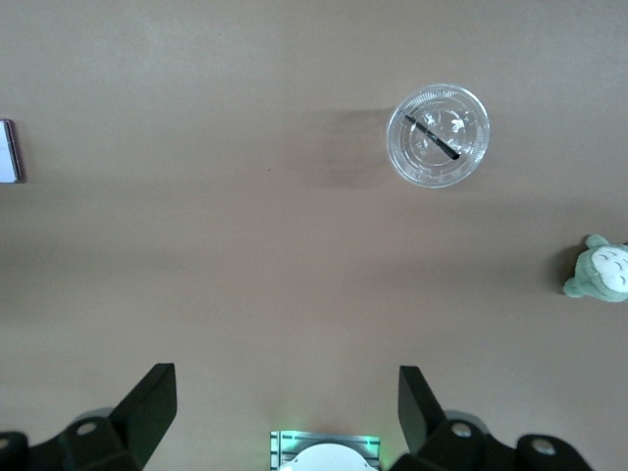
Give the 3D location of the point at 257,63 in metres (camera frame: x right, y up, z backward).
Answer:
(-0.075, 0.221, -0.481)

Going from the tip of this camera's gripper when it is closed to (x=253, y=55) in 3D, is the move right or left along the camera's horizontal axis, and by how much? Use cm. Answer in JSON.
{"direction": "left", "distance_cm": 6.9}

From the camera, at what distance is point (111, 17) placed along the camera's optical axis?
0.472m

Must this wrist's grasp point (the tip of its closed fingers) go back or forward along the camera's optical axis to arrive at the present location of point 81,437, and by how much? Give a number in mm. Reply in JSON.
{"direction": "back", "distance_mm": 62}

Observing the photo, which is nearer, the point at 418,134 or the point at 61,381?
the point at 418,134

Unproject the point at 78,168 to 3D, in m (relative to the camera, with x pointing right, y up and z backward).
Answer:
(-0.339, 0.098, -0.538)

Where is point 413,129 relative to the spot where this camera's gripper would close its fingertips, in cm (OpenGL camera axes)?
(10.5, 16.5, -20.4)

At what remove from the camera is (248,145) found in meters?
0.516

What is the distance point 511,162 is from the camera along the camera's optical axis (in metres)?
0.507

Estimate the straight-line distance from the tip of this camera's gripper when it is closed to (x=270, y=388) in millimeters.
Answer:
528

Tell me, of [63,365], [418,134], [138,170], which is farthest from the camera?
[63,365]

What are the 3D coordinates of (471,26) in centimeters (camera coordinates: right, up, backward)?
(18.8, 25.6, -45.7)

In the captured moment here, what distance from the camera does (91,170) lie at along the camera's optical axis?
0.537 meters

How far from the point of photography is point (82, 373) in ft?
2.158

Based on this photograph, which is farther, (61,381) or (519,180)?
(61,381)

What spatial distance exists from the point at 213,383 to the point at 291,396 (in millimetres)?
137

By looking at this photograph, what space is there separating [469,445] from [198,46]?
518 mm

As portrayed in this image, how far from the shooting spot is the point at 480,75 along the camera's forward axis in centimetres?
47.4

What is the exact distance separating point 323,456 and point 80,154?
2.001ft

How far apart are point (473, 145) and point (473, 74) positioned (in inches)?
6.43

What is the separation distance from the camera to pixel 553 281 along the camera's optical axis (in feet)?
1.837

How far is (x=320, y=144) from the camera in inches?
20.14

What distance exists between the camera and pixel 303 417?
667 mm

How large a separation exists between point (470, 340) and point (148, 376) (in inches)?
22.29

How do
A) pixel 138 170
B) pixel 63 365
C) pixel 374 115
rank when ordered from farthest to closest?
pixel 63 365
pixel 138 170
pixel 374 115

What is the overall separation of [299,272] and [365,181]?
16.8 centimetres

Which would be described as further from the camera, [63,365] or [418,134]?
[63,365]
